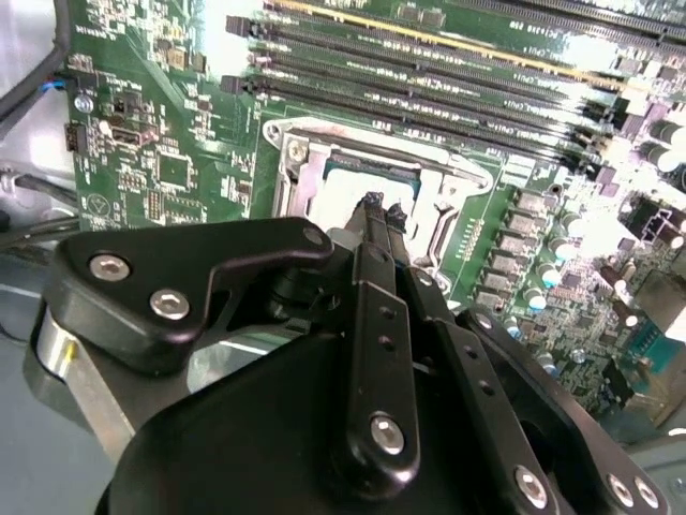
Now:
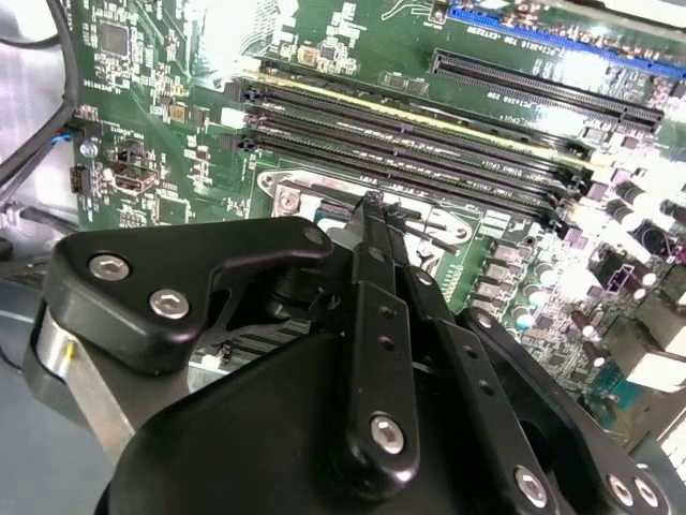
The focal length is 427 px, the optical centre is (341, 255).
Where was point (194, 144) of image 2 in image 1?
[195, 93]
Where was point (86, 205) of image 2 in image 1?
[83, 166]
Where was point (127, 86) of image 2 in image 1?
[122, 31]
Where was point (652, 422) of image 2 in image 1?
out of view
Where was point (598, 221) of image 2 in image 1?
[631, 164]
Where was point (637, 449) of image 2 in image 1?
[674, 413]
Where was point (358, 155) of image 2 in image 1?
[370, 98]
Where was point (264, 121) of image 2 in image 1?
[269, 63]
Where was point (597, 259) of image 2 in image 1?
[629, 208]
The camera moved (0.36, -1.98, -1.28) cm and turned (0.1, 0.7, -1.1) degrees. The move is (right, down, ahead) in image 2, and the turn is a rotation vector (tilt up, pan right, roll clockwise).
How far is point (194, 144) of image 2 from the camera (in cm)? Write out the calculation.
Same point in image 1: (195, 93)
Lens distortion: small
Without the rotation = (195, 93) rotated by (-0.1, -0.7, 1.1) degrees = (192, 90)
Parallax in y = 90 − 144 = -54 px
Pixels from centre = 90 − 255 = -165 px
Depth = (focal length × move down − pixels from centre × move ahead) / parallax = (427 × (-1.98) − (-165) × (-1.28)) / (-54) = (-845.46 − 211.2) / (-54) = -1056.66 / (-54) = 19.6 cm
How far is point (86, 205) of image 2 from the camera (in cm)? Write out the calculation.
Same point in image 1: (83, 166)
Lens distortion: small
Without the rotation = (83, 166) rotated by (-0.1, -0.7, 1.1) degrees = (78, 161)
Parallax in y = 161 − 205 = -44 px
Pixels from centre = 161 − 255 = -94 px
Depth = (focal length × move down − pixels from centre × move ahead) / parallax = (427 × (-1.98) − (-94) × (-1.28)) / (-44) = (-845.46 − 120.32) / (-44) = -965.78 / (-44) = 21.9 cm
